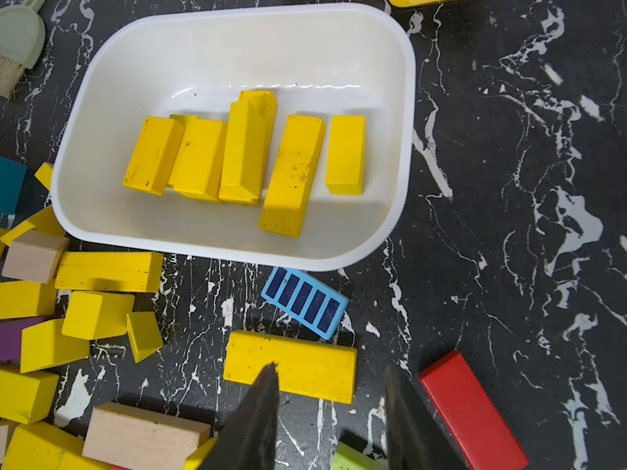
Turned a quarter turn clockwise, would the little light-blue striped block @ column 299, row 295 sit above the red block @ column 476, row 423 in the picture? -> yes
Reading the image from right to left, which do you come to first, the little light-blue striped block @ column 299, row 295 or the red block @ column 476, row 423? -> the red block
